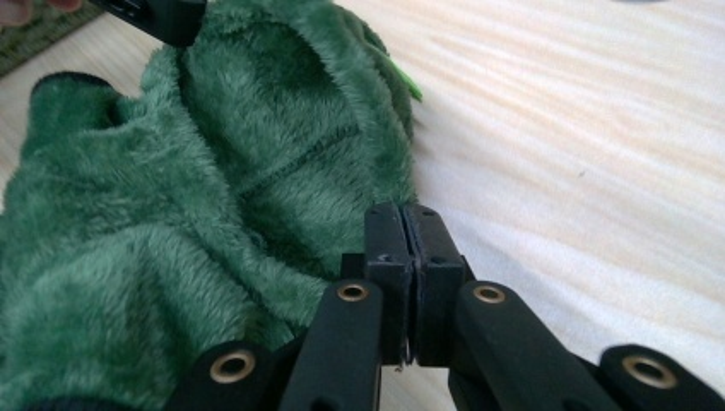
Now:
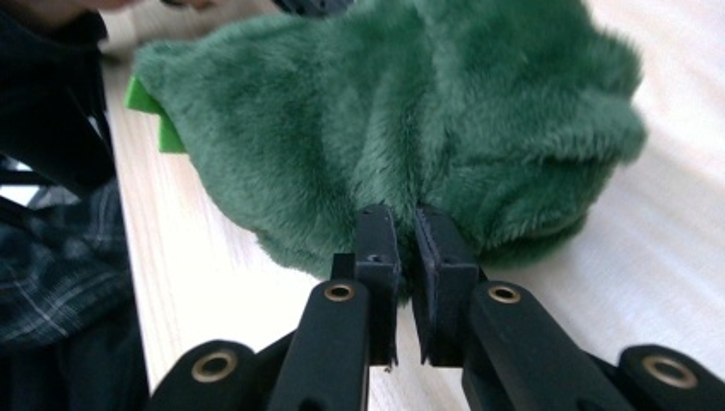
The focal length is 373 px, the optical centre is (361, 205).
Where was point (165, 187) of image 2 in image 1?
out of view
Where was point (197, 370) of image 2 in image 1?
on the gripper
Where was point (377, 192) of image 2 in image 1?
moved
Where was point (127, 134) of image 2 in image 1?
out of view
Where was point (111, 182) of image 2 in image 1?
out of view
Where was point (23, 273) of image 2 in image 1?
out of view
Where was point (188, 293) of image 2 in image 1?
out of view
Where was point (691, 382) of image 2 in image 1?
on the gripper
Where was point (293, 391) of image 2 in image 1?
on the gripper
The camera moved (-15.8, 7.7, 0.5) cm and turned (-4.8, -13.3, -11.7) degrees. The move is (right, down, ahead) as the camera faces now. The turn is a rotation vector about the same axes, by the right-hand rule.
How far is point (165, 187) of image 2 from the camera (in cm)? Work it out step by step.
Same point in image 1: out of view, so can't triangulate
Estimated depth ≈ 21.2 cm
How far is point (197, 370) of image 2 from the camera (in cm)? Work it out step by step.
Same point in image 1: it moves with the camera, so can't triangulate
Estimated depth ≈ 5.4 cm
